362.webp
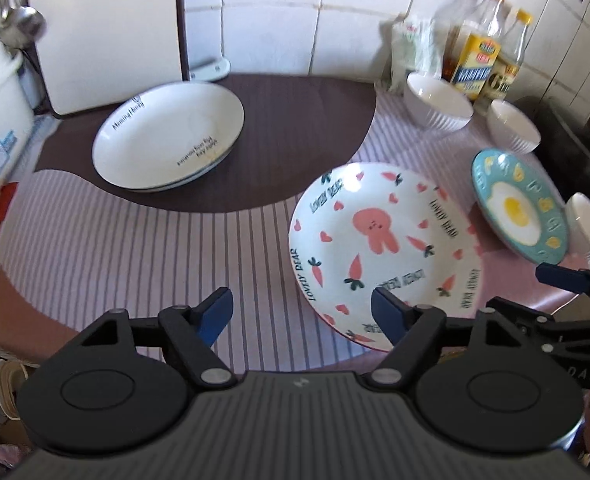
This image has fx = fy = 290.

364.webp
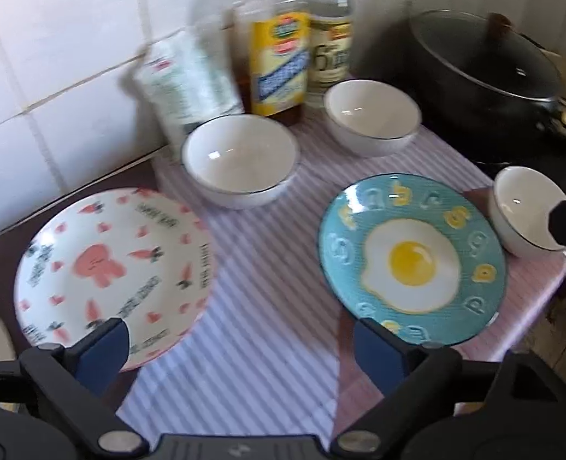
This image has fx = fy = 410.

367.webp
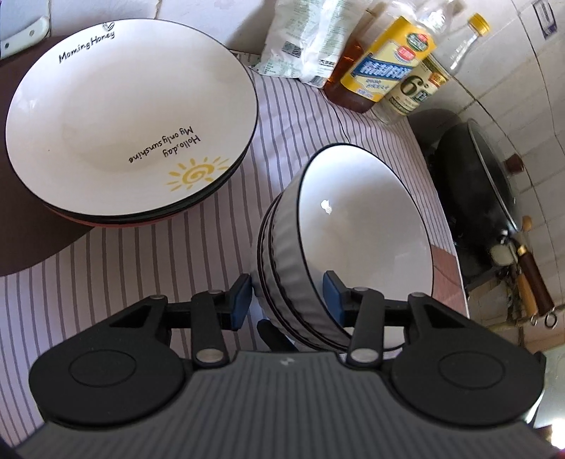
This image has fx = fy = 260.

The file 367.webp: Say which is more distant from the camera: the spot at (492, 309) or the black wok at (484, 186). the spot at (492, 309)
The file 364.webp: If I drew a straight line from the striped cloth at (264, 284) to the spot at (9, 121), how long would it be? approx. 30.6 cm
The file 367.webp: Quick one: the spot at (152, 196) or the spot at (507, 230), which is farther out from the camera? the spot at (507, 230)
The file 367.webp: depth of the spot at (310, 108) approx. 30.4 cm
